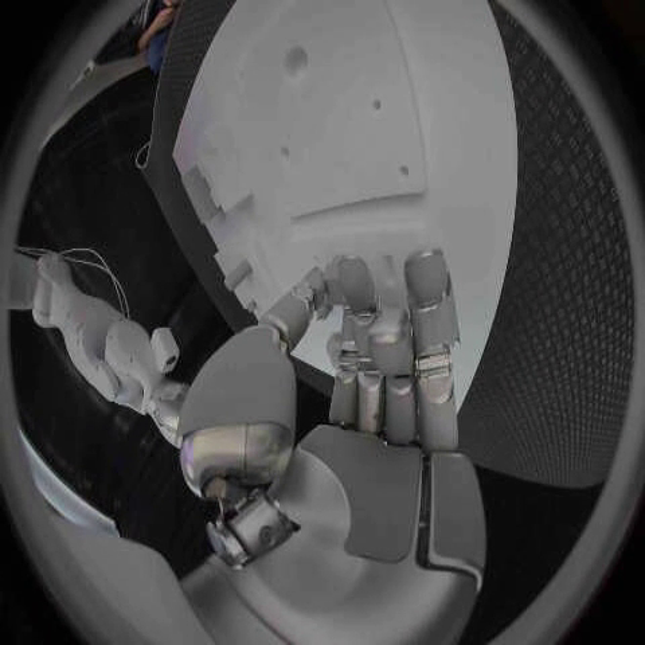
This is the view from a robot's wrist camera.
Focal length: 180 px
Q1. Looking at this photo, what's the depth of the spot at pixel <212, 273>, in millimeters?
A1. 415 mm

Q2. How far back from the lens is the spot at pixel <406, 251>, in millimeters?
A2. 104 mm

Q3. which is nearer, the spot at pixel <219, 143> or the spot at pixel <292, 274>
A3. the spot at pixel <219, 143>

Q4. What's the depth to the spot at pixel <309, 125>, in millimeters?
A4. 86 mm

Q5. How far off is the spot at pixel <356, 167> from whoever took this picture, in millimeters?
A5. 90 mm

Q6. What depth would a depth sensor at the camera report for the spot at pixel <477, 319>, in millimeters?
A6. 105 mm

